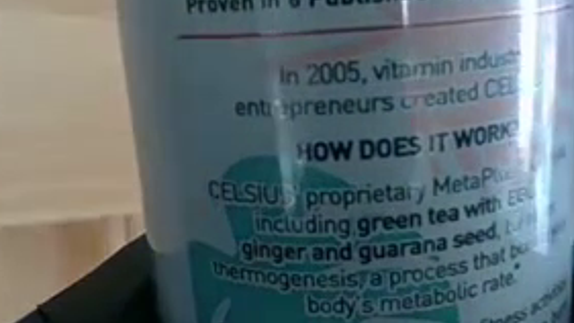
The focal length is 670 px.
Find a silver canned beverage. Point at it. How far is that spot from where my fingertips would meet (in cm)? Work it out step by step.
Where the fingertips would meet: pixel (374, 252), depth ≈ 10.9 cm
Silver canned beverage: pixel (358, 78), depth ≈ 6.7 cm
Forward = object depth - fingertip depth = 6.7 - 10.9 = -4.2 cm
Right of the fingertips ≈ -0.6 cm
Down from the fingertips ≈ -2.5 cm
Total distance = √(forward² + right² + down²) = √((-4.2)² + (-0.6)² + (-2.5)²) = 4.9 cm
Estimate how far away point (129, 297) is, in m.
0.078
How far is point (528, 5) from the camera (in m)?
0.071
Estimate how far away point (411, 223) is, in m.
0.071
